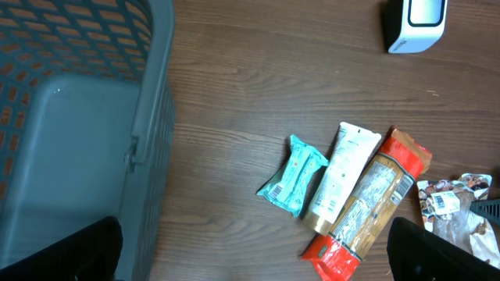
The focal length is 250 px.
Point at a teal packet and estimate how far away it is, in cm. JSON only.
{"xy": [283, 190], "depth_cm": 43.8}
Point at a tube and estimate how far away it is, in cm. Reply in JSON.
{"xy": [358, 140], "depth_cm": 46.6}
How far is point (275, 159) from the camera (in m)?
0.475
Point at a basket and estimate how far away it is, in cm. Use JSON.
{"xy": [87, 117], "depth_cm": 43.7}
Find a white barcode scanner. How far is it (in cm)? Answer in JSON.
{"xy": [414, 16], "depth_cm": 46.4}
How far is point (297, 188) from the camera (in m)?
0.445
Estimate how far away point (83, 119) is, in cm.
43.5
